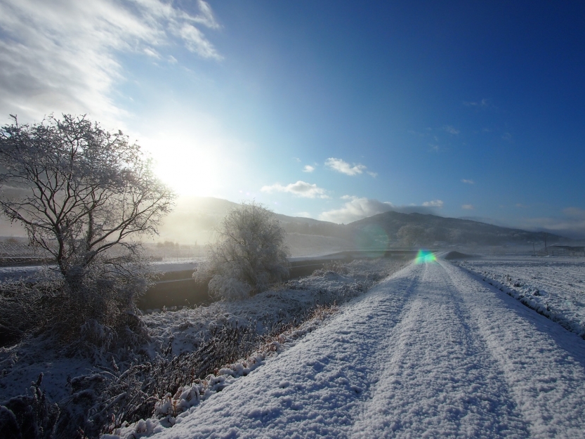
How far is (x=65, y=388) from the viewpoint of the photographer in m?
8.59

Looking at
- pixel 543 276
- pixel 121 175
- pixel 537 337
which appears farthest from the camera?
pixel 543 276

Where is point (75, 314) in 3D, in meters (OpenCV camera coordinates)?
(-7.64, 3.39, 10.82)

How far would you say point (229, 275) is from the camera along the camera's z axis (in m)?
22.8

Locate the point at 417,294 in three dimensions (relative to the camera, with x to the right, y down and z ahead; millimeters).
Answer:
(6723, 4036, 14886)

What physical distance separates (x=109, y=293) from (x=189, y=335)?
4.02m

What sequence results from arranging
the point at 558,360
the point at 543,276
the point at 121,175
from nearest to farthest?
the point at 558,360 → the point at 121,175 → the point at 543,276

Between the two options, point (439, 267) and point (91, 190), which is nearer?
point (91, 190)

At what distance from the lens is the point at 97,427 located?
5.47 metres

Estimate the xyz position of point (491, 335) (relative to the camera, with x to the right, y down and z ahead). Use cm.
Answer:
(566, 329, 773)

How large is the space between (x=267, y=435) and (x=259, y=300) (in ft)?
57.4

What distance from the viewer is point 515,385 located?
4981 millimetres

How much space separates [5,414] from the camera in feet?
17.4

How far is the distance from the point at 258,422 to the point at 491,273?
31.8 metres

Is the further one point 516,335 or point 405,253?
point 405,253

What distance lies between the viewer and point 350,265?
46546 mm

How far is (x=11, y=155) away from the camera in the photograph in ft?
34.1

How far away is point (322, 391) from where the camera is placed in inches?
188

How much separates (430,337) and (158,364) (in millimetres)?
7031

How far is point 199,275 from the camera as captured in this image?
24.1 meters

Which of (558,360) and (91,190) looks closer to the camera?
(558,360)

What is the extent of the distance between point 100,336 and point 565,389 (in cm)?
1292

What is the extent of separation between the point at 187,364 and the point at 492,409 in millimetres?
6205
